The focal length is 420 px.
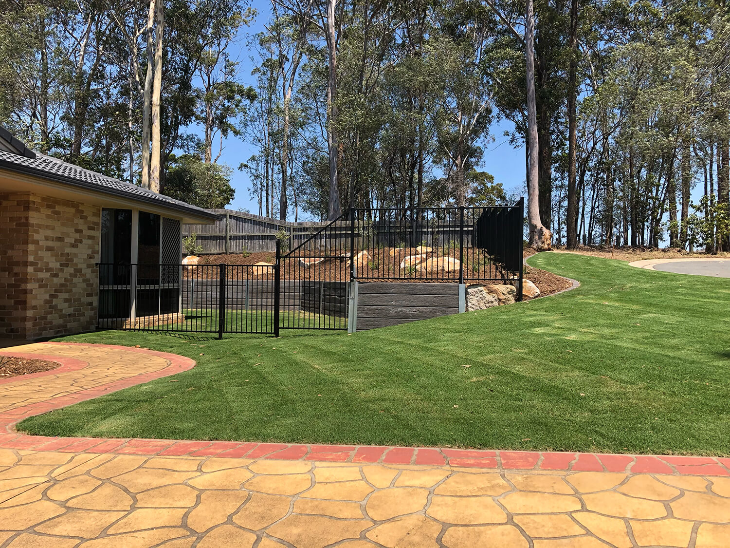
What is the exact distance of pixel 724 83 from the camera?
18875 mm

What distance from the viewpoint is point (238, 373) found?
5344 millimetres

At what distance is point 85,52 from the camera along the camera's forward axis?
25.6 metres

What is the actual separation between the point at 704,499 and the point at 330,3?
23.6m

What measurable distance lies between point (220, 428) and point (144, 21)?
29.2 meters

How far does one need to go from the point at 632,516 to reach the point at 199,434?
118 inches

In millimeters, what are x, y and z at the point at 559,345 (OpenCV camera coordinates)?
(2436, 894, 5309)

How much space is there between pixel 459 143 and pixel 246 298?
19.7m

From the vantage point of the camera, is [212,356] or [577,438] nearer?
[577,438]

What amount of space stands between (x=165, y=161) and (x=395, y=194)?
52.3 feet

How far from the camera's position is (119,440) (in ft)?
11.2

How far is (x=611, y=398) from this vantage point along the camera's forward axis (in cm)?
371

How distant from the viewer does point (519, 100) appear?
83.6ft

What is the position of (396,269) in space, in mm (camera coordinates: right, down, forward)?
(782, -109, 10578)

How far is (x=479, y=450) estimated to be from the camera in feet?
9.96

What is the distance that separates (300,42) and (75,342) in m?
25.4

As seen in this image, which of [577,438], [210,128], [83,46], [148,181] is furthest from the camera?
[210,128]

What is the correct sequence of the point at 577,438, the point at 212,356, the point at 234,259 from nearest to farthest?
1. the point at 577,438
2. the point at 212,356
3. the point at 234,259

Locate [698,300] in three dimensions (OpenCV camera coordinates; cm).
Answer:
(582, 47, 741)

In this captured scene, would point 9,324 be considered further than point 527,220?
No

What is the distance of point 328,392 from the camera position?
14.3 feet

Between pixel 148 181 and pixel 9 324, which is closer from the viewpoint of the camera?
pixel 9 324

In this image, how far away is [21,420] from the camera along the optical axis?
3848 millimetres
